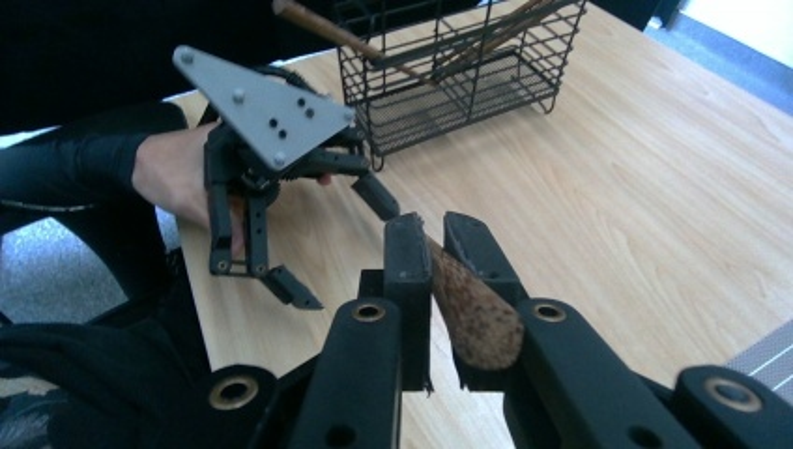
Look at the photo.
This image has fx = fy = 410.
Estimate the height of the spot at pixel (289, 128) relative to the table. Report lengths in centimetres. 14.2cm
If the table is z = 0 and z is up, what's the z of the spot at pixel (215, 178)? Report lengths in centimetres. 11.0cm
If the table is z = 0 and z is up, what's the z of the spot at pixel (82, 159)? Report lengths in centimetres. 8.4cm
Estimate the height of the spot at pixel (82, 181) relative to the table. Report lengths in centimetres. 7.2cm
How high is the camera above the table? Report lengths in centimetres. 28.1cm
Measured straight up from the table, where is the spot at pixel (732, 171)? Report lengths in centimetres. 0.0cm
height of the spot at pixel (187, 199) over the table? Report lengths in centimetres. 7.8cm
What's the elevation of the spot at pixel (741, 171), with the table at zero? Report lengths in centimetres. 0.0cm
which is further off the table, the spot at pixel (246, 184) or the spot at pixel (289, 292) The spot at pixel (246, 184)
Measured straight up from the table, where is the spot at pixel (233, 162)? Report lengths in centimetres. 11.2cm
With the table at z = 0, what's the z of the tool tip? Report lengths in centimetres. 18.6cm
